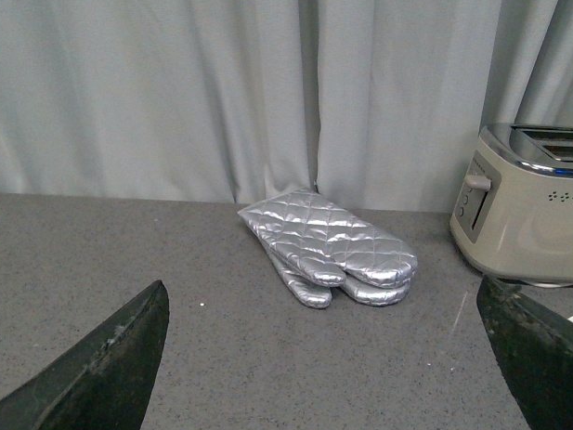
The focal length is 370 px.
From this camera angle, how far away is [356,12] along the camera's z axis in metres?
0.506

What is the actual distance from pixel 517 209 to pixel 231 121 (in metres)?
0.444

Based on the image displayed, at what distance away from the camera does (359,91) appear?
566 mm

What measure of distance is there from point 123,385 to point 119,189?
696 millimetres

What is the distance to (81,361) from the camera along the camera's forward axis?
0.221 feet

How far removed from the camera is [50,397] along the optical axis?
0.197 feet

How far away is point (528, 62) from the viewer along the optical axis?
1.767 ft

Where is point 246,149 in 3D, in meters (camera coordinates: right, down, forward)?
(-0.071, -0.117, 0.659)

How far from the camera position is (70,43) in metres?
0.564

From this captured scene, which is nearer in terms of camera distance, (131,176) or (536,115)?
(536,115)

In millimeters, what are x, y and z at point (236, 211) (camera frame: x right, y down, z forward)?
(-92, -7, 682)

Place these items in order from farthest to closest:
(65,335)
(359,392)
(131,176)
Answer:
1. (131,176)
2. (65,335)
3. (359,392)

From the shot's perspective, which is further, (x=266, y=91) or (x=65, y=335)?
(x=266, y=91)

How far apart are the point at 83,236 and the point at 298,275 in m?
0.362

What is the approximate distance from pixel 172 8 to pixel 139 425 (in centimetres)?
57.2

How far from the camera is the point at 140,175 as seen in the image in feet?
2.252

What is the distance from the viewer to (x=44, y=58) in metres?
0.577

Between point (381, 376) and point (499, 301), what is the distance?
1.133ft

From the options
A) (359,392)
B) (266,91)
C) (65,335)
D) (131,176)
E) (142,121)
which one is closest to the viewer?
(359,392)

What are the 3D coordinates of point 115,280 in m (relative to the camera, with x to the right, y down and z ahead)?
(-0.238, 0.091, 0.511)

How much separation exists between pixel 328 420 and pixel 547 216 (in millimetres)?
360

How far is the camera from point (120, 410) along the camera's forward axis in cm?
7.4

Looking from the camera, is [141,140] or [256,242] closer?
[256,242]
